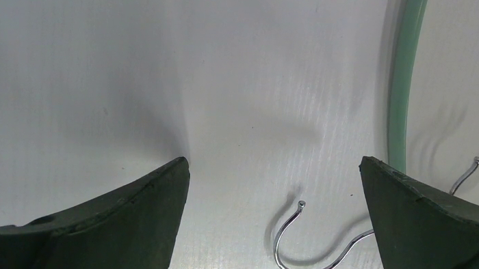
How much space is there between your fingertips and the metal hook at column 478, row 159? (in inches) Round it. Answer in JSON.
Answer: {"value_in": 6}
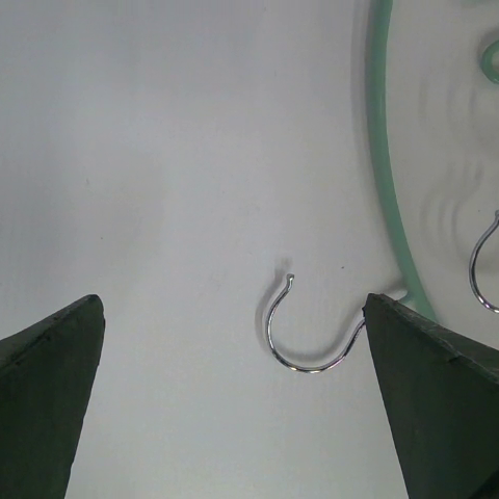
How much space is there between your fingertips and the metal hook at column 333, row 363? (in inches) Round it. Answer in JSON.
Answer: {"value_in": 5}
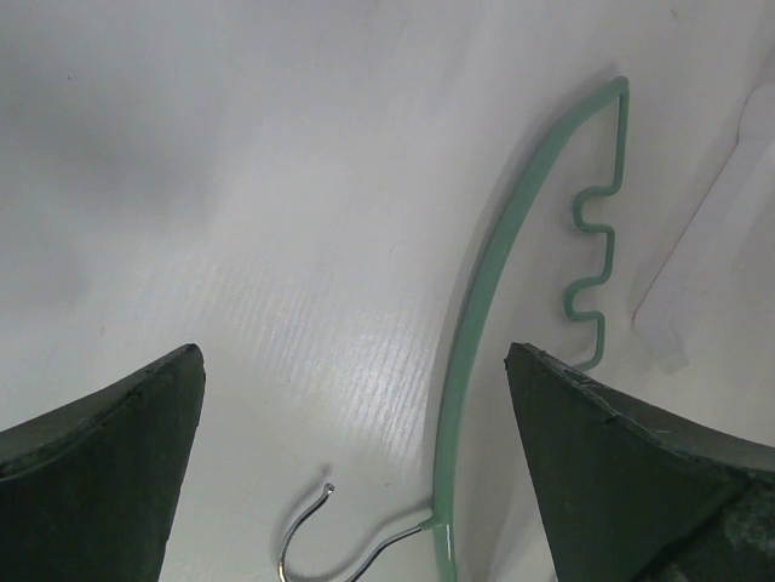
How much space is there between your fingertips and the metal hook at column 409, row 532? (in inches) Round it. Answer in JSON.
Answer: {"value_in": 6}
